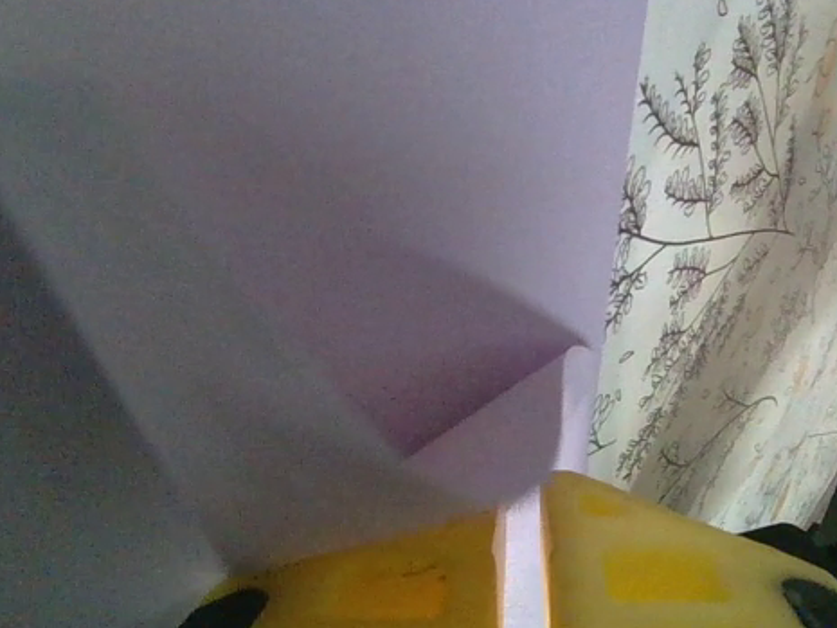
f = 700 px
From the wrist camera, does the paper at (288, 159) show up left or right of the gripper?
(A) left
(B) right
(A) left
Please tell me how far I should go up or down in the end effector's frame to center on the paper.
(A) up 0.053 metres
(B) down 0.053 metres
(A) up 0.053 metres
